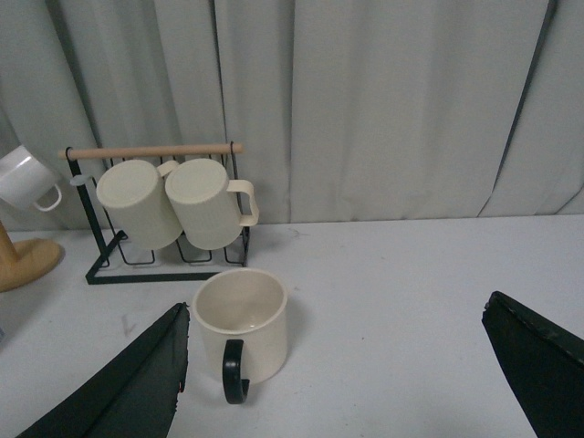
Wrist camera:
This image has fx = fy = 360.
Which way is the cup near (238, 307), left or right of the gripper jaws? left
how far in front of the tool tip is the cup near (238, 307), along the approach
No need to be exact. 24 cm
